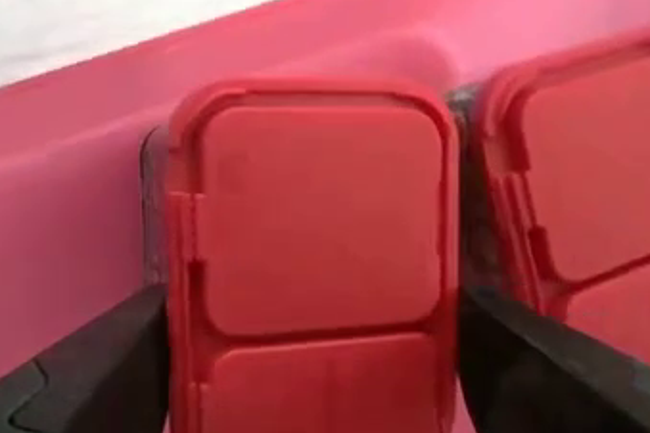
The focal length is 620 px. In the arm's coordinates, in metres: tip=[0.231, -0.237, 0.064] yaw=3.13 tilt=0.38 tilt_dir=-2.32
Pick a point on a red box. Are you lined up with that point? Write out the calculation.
Red box: pixel (311, 309)
Going straight down, the gripper lands at: (322, 315)
Error right in the image: about -0.004 m
Error up in the image: about 0.003 m
Image right, in the arm's axes = (cos(yaw), sin(yaw)) = (cos(3.13), sin(3.13)) = (-1.000, 0.012)
Image up, in the arm's axes = (-sin(yaw), cos(yaw)) = (-0.012, -1.000)
Move = error right * image right + error up * image up = -0.004 * (-1.000, 0.012) + 0.003 * (-0.012, -1.000) = (0.004, -0.003) m
Target = tip + move = (0.231, -0.237) + (0.004, -0.003) = (0.235, -0.240) m
Distance to move = sqrt(0.004^2 + (-0.003)^2) = 0.005 m
Lined up (within 0.02 m)? 0.005 < 0.02, so yes
